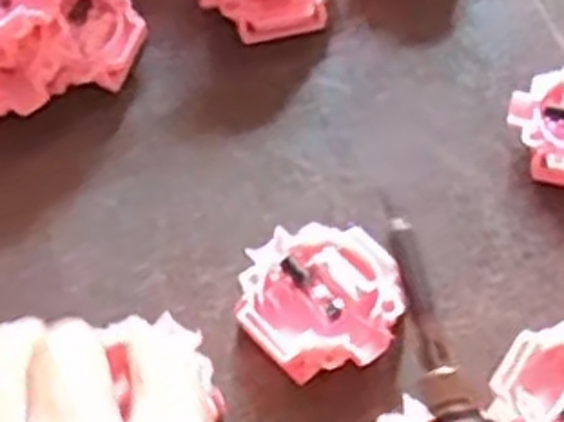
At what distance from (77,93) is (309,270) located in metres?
0.134

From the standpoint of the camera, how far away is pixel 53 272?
1.240 ft

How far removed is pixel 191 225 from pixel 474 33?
0.475 ft

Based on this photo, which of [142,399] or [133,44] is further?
[133,44]

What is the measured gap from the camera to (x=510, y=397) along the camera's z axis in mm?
325

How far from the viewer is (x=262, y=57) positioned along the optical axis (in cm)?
43.3

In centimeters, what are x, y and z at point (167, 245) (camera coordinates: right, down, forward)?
(-4.1, 1.2, 38.1)

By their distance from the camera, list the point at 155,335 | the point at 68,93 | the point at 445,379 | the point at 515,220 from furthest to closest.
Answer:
the point at 68,93
the point at 515,220
the point at 155,335
the point at 445,379

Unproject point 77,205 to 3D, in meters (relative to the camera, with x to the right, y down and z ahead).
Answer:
(-0.076, -0.002, 0.397)

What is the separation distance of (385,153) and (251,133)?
53 millimetres

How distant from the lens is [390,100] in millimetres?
414

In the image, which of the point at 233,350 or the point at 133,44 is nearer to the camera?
the point at 233,350

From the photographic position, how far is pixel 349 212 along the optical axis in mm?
379

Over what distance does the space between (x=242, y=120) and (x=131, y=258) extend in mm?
73

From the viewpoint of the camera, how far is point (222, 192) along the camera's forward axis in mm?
393

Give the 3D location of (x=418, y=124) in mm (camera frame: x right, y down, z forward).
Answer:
(52, -34, 406)

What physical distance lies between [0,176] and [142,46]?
0.077 meters

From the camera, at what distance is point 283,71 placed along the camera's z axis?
428mm

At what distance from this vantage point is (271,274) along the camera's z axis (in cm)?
35.4

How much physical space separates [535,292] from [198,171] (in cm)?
13.3

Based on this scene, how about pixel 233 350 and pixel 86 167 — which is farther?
pixel 86 167

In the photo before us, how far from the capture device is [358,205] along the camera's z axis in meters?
0.382

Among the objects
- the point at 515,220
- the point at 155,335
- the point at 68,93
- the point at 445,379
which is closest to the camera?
the point at 445,379
